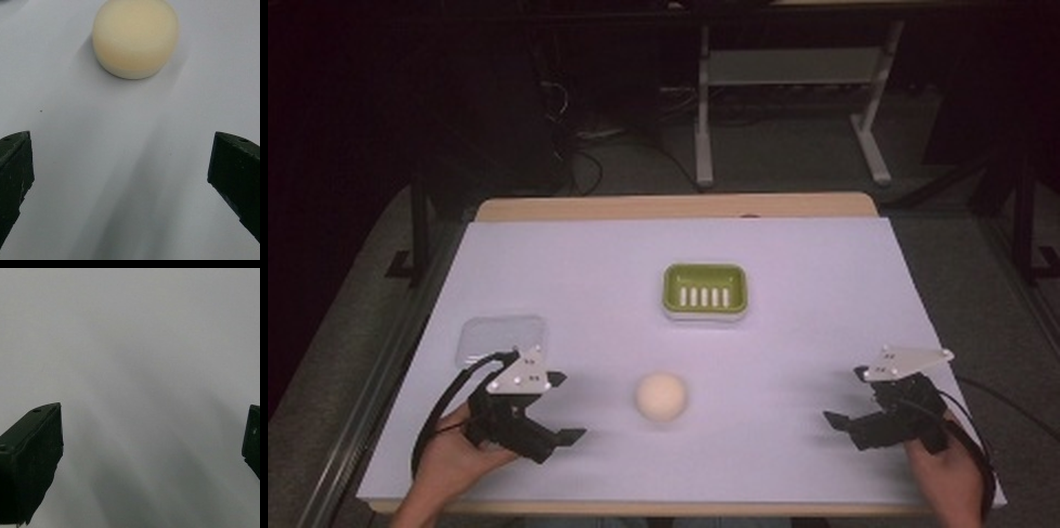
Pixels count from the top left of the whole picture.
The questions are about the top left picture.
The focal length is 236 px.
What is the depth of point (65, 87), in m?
0.197
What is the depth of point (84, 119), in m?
0.184
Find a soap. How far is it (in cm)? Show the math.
Pixel: (134, 36)
Edges: (92, 40), (177, 40)
Size in pixels = 177 - 92 = 85 px
True size ≈ 6.3 cm
Depth = focal length * true size / size in pixels = 236 * 6.3 / 85 = 17.5 cm
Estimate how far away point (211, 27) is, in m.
0.219
